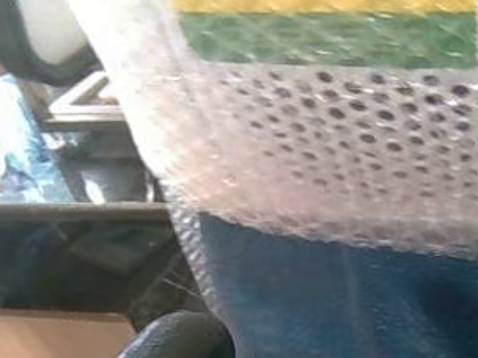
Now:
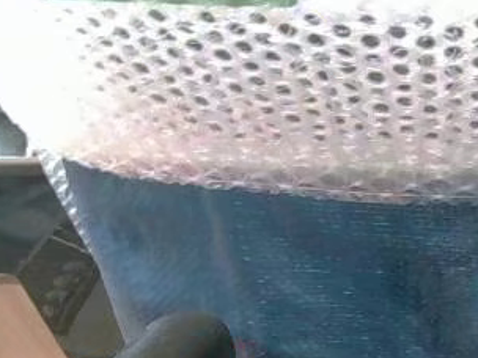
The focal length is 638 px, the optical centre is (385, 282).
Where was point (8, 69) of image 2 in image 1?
[165, 128]
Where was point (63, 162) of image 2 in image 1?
[200, 214]
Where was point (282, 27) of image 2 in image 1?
[457, 89]
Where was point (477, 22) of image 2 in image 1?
out of view
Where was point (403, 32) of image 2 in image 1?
out of view
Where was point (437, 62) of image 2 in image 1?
out of view
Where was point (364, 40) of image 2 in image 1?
out of view
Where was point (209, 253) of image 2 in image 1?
[342, 309]
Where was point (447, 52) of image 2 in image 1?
out of view
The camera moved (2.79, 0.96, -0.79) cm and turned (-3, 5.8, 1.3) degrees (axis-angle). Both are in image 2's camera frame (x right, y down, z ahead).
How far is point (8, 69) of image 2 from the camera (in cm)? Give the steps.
Same point in image 1: (165, 128)
Lens distortion: small
Corrected for the turn = (165, 128) rotated by (3, -5.8, -1.3) degrees = (82, 91)
Disparity in x = 82 - 8 = 74 px
Pixels from centre = 82 - 385 = -303 px
Depth = (focal length * move right - pixels from centre * move ahead) / disparity = (638 * 2.79 - (-303) * (-0.79)) / 74 = (1780.02 - 239.37) / 74 = 1540.65 / 74 = 20.8 cm
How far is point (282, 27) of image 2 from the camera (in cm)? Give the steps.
Same point in image 1: (457, 89)
Lens distortion: small
Corrected for the turn = (457, 89) rotated by (3, -5.8, -1.3) degrees = (388, 52)
Disparity in x = 388 - 282 = 106 px
Pixels from centre = 388 - 385 = 3 px
Depth = (focal length * move right - pixels from centre * move ahead) / disparity = (638 * 2.79 - 3 * (-0.79)) / 106 = (1780.02 - (-2.37)) / 106 = 1782.39 / 106 = 16.8 cm
